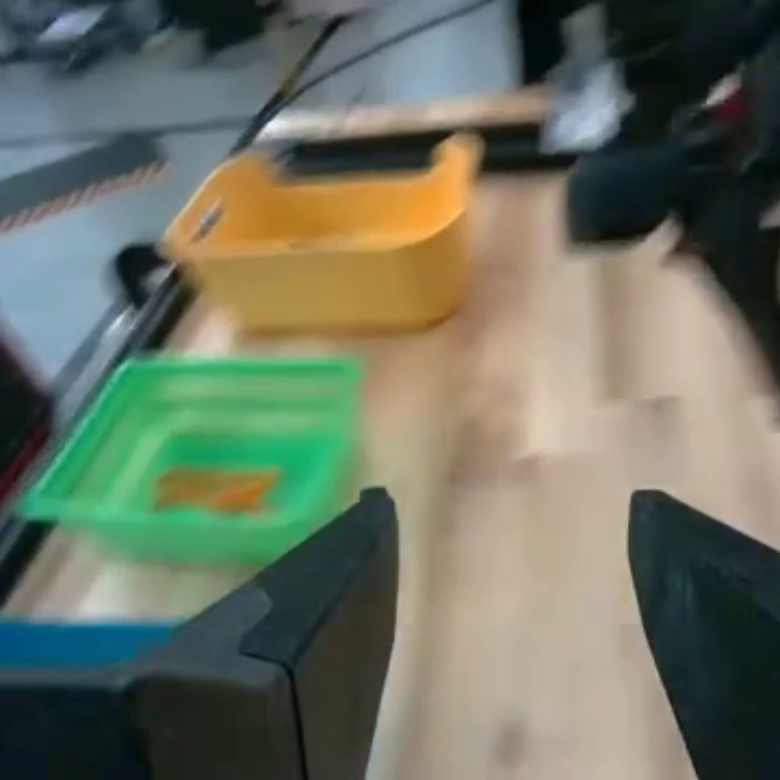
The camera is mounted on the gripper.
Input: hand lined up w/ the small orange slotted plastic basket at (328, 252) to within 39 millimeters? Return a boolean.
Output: false
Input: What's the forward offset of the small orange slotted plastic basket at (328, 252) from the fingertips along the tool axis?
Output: 34 centimeters
